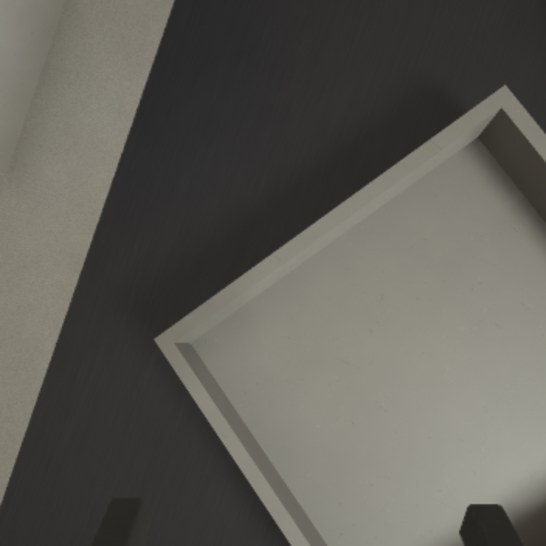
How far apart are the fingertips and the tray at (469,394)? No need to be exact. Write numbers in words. Fourteen centimetres.
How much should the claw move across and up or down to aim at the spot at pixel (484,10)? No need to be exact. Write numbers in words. Right by ten centimetres / up by fourteen centimetres.
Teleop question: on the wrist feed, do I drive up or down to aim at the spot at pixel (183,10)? Up.
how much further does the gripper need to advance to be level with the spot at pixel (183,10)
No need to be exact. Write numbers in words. Twenty-two centimetres.
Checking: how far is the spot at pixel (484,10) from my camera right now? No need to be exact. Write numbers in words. Twenty-one centimetres.
